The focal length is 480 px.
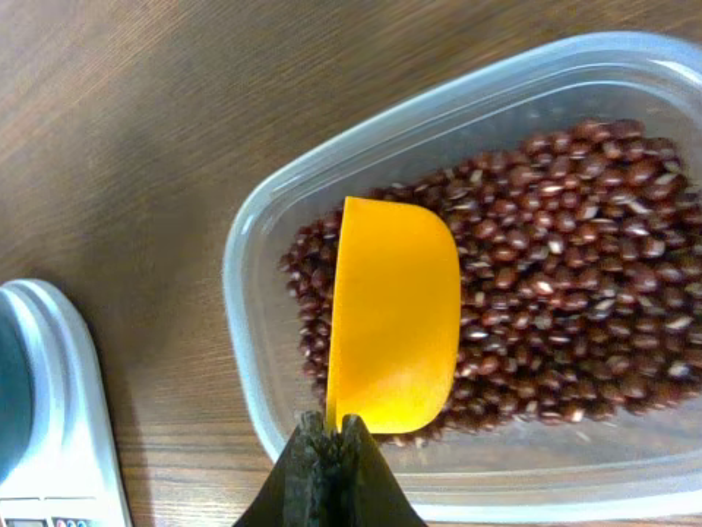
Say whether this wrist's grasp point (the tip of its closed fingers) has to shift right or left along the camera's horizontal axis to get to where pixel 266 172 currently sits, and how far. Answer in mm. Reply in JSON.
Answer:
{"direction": "left", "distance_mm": 43}

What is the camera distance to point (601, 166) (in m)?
0.145

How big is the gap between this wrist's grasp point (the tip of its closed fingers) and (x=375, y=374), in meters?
0.019

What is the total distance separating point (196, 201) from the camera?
0.286m

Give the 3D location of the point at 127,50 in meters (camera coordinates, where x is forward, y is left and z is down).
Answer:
(0.315, 0.151, -0.144)

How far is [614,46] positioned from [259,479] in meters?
0.257

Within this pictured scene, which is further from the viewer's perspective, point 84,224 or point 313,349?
point 84,224

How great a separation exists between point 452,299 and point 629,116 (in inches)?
2.94

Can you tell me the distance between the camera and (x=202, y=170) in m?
0.283

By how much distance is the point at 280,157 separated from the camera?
0.834ft

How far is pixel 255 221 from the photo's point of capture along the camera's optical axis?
167 millimetres

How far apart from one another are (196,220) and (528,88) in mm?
214

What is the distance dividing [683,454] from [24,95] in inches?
18.85

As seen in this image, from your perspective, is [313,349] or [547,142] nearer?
[547,142]

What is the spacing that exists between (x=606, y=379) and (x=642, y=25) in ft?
0.414

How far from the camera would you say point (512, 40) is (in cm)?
19.4

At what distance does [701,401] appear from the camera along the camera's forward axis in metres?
0.132

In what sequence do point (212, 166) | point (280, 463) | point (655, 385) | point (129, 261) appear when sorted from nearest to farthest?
point (280, 463)
point (655, 385)
point (212, 166)
point (129, 261)

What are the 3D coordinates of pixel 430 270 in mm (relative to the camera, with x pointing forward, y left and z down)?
(120, -20, 2)

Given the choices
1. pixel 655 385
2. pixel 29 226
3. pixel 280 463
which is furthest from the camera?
pixel 29 226

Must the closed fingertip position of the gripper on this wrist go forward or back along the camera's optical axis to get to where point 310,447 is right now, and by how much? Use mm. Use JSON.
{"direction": "back", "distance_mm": 19}

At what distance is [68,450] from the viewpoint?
317 mm

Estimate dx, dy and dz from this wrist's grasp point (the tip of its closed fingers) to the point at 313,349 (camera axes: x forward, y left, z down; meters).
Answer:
(0.088, 0.012, -0.002)

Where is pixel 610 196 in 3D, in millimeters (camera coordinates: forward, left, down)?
(144, -78, -20)

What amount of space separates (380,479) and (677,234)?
0.119 meters

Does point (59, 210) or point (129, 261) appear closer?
point (129, 261)

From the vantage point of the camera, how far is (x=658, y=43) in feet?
0.352
